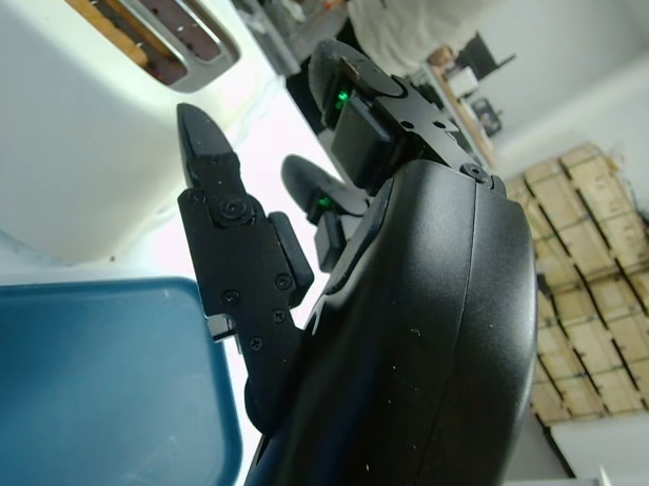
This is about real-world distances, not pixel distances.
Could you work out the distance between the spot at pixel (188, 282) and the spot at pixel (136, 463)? ~0.13 meters
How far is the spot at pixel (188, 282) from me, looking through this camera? ~0.26 meters
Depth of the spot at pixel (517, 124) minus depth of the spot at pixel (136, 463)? ~3.17 meters
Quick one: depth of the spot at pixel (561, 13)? ~2.92 meters
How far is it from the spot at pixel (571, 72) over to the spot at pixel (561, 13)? ~0.55 meters
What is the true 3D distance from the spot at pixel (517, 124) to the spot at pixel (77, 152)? ~4.05 meters
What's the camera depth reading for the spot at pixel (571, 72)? ~3.02 meters
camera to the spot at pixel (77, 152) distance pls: ~0.14 meters
